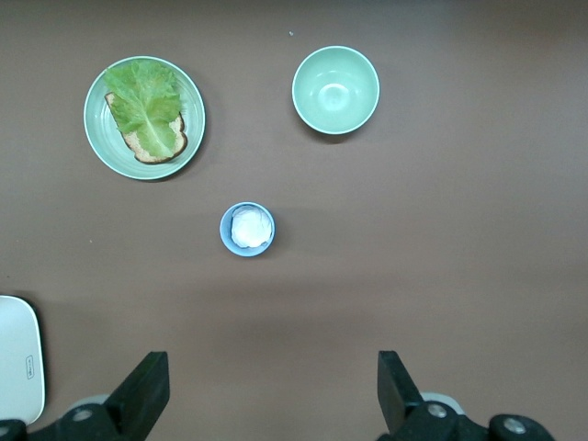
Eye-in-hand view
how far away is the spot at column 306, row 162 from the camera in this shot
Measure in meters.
0.608m
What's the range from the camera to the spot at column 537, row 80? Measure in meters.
0.596m
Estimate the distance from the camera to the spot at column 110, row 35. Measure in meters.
0.594m
